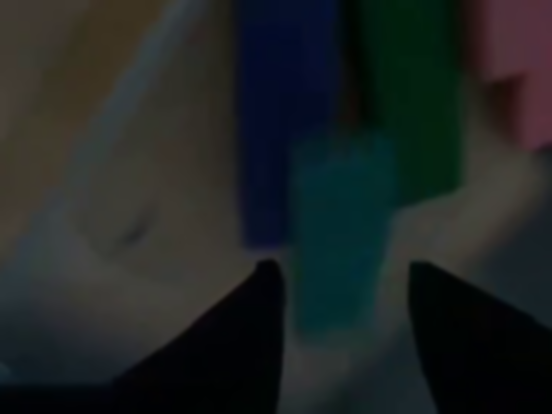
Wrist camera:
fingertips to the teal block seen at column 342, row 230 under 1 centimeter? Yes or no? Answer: no
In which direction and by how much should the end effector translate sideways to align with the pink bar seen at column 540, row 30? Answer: right: 4.8 centimeters
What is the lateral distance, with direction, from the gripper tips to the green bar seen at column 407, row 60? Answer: right: 1.5 centimeters
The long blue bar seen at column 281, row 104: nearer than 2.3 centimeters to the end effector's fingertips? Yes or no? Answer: no
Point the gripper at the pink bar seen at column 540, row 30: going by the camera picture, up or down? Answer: up
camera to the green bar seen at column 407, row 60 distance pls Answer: approximately 12.1 centimeters
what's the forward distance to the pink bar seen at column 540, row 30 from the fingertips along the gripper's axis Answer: approximately 2.8 centimeters
